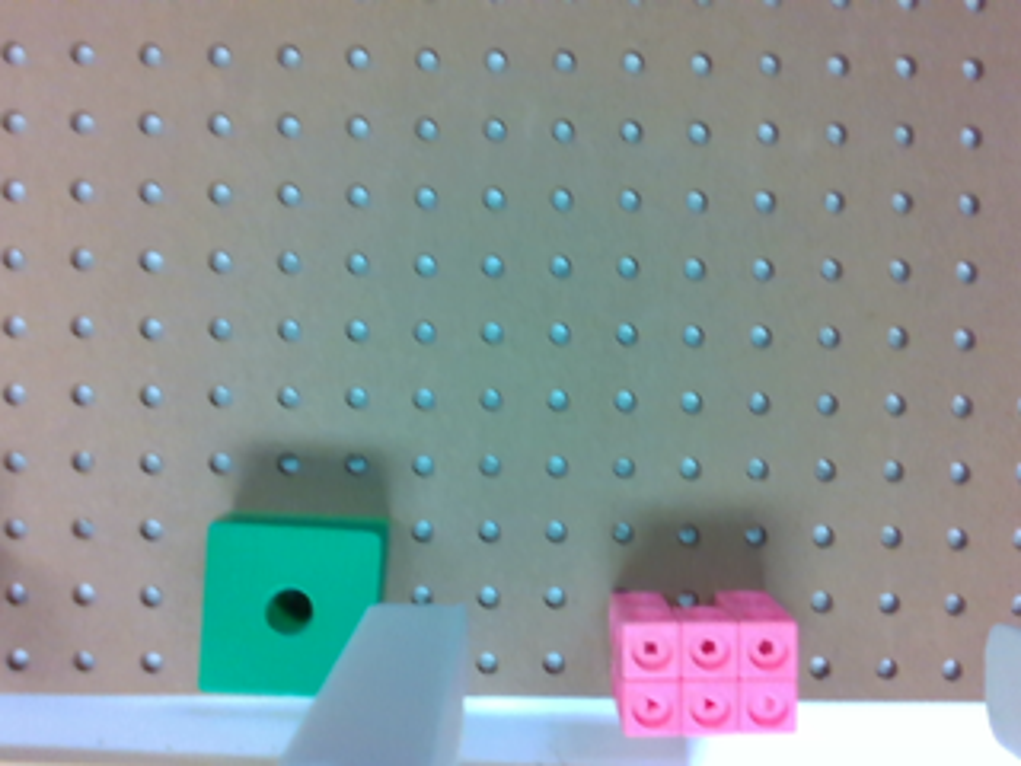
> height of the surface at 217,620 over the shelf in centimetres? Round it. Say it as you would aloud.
three centimetres
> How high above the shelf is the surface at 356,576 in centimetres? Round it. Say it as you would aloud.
three centimetres
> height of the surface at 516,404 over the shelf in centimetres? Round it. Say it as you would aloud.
zero centimetres
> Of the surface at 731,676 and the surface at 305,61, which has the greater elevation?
the surface at 731,676
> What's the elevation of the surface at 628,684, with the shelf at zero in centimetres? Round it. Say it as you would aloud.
four centimetres
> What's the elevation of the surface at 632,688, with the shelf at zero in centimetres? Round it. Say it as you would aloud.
four centimetres
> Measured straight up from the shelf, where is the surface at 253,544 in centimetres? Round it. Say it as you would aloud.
three centimetres
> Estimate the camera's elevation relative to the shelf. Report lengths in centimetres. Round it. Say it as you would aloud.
thirty-seven centimetres
